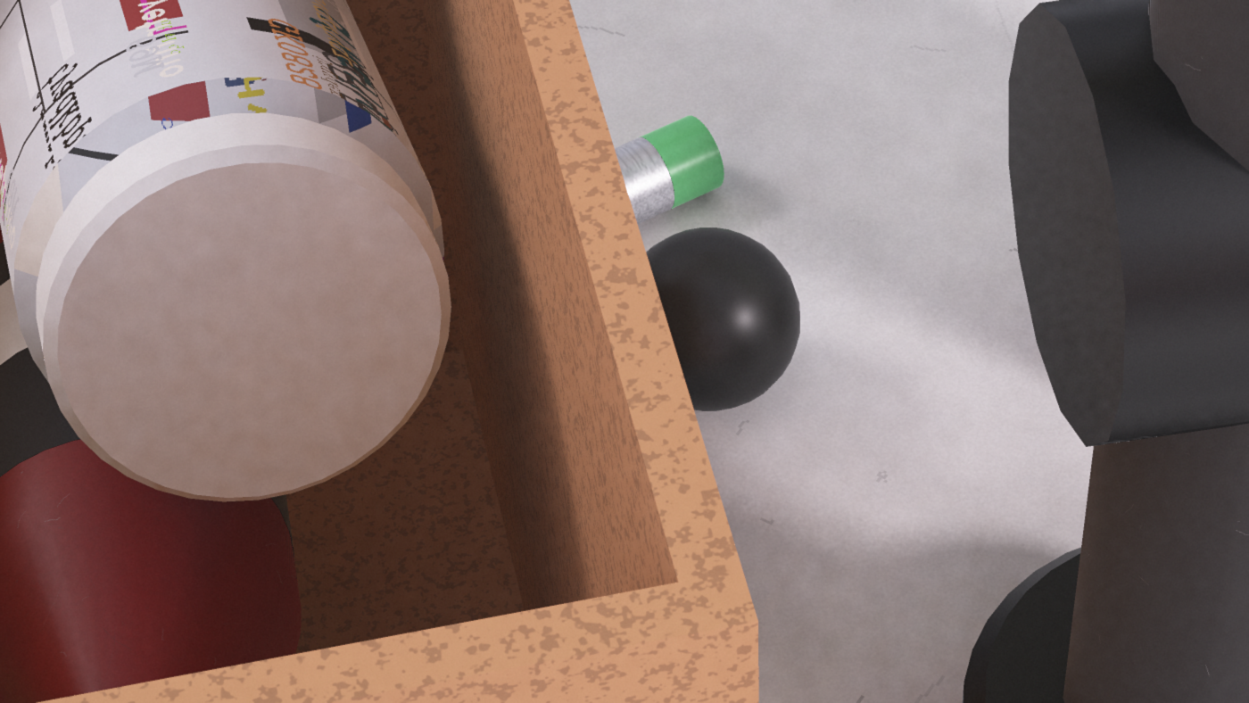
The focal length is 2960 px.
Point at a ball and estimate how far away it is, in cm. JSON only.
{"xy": [726, 314], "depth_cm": 62.1}
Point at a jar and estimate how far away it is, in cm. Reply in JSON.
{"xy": [217, 237], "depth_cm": 44.6}
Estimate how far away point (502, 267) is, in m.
0.51
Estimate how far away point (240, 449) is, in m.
0.47
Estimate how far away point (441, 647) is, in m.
0.33
